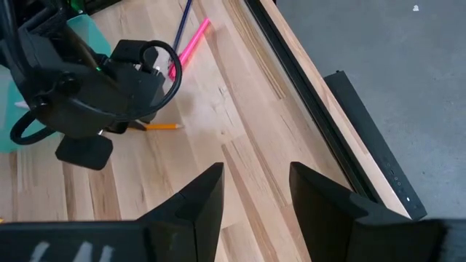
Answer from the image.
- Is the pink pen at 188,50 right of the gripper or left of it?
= left
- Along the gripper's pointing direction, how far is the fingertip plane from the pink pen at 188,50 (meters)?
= 0.36
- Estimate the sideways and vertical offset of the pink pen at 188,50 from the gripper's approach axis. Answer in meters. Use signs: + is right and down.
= (-0.10, -0.04)
